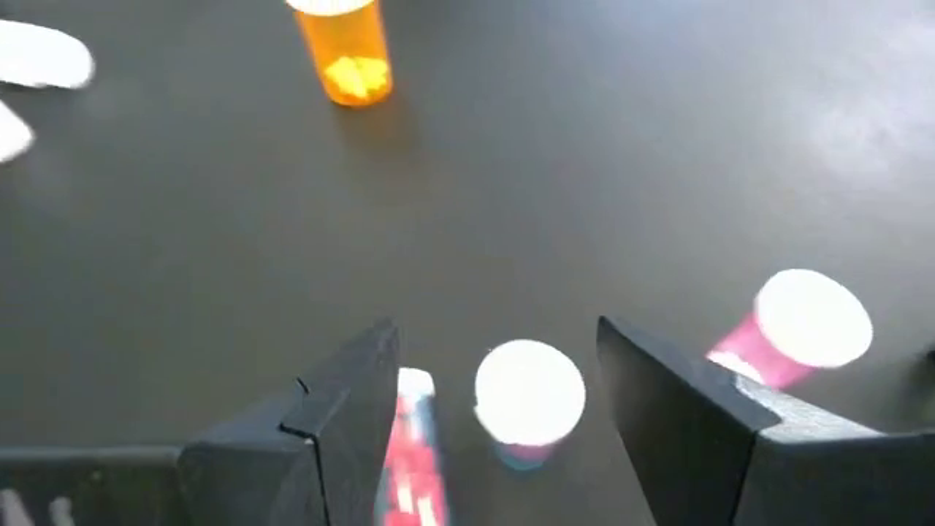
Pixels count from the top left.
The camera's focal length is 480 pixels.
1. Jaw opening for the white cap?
Best guess: 2.8 cm.
